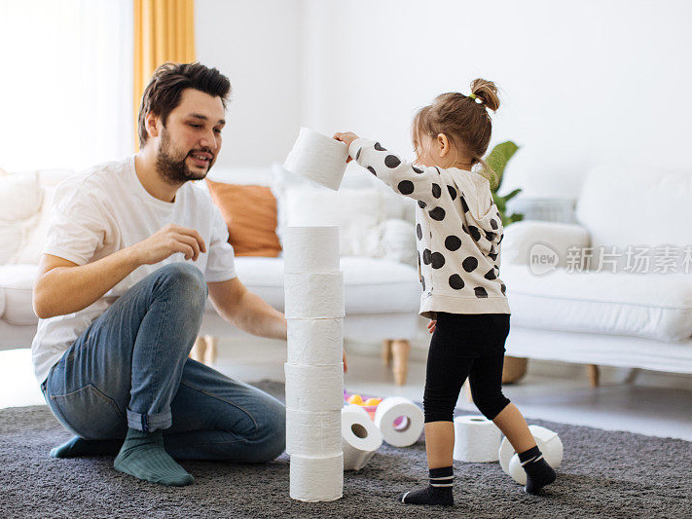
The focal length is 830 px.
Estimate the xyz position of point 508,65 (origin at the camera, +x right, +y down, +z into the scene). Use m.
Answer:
(0.76, -0.91, 3.90)

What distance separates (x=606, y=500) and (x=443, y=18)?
9.96 ft

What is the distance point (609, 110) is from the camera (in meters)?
3.59

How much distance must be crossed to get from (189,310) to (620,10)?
2.62m

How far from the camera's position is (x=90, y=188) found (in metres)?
1.85

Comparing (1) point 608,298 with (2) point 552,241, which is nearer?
(1) point 608,298

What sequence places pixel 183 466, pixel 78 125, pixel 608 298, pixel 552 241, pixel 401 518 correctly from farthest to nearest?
pixel 78 125 → pixel 552 241 → pixel 608 298 → pixel 183 466 → pixel 401 518

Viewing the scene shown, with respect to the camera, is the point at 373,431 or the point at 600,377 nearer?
the point at 373,431

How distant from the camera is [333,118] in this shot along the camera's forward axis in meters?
4.78

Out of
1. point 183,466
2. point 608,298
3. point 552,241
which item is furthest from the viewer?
point 552,241

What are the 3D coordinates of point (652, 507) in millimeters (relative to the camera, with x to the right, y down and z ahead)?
(607, 492, 1644)

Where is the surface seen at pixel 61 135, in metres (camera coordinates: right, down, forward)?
(-1.41, -0.61, 4.16)

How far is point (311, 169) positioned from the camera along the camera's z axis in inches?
63.9

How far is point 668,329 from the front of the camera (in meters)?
2.45

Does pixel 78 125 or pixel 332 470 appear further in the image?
pixel 78 125

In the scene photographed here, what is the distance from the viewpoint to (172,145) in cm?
190

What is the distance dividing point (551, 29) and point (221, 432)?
263 centimetres

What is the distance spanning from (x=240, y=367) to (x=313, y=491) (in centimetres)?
213

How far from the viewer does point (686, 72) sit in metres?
3.38

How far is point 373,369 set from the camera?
370 cm

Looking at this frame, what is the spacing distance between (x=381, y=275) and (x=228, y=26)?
2216 millimetres

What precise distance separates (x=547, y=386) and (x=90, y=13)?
285 cm

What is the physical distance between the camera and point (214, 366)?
146 inches
